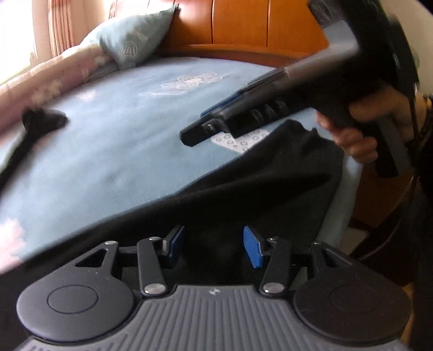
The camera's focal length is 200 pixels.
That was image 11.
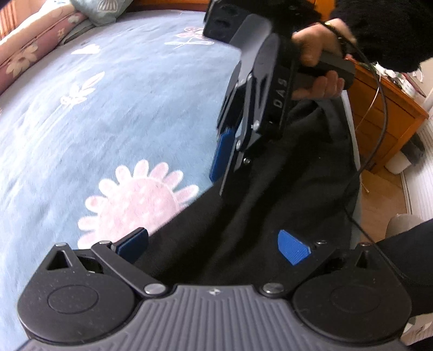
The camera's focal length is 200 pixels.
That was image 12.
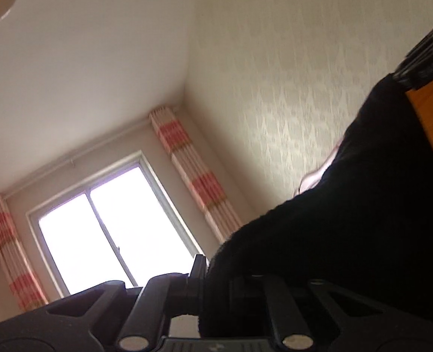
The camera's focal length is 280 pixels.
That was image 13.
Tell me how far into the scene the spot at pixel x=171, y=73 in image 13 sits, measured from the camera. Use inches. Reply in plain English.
I'd say 96.6 inches.
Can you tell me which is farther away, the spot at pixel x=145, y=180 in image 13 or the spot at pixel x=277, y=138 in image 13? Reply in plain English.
The spot at pixel x=145, y=180 in image 13, it's more distant.
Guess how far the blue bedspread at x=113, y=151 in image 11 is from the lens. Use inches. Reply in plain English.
It's about 9.8 inches away.
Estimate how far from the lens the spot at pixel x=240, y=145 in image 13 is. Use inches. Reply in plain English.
About 92.7 inches.
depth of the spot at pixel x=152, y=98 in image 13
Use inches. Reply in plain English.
It's 102.9 inches away.
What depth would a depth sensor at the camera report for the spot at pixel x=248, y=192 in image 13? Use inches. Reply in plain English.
About 104.1 inches.
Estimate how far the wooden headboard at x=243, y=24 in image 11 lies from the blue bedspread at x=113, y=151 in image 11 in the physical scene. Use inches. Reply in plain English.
Roughly 25.5 inches in a straight line.
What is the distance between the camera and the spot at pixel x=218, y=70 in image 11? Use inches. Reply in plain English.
About 22.6 inches.
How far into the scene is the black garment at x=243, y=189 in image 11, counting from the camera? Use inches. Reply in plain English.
Looks like 6.7 inches.
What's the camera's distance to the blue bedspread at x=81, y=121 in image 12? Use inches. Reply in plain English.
10.9 inches, roughly.
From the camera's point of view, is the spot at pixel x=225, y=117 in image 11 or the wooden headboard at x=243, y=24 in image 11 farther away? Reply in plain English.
That's the wooden headboard at x=243, y=24 in image 11.
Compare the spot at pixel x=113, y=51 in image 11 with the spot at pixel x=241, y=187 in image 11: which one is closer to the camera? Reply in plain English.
Pretty sure it's the spot at pixel x=241, y=187 in image 11.
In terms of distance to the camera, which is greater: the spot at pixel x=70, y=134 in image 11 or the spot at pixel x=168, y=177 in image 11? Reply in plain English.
Looks like the spot at pixel x=70, y=134 in image 11.
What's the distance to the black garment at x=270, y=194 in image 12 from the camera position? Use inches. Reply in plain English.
Depth: 8.5 inches.
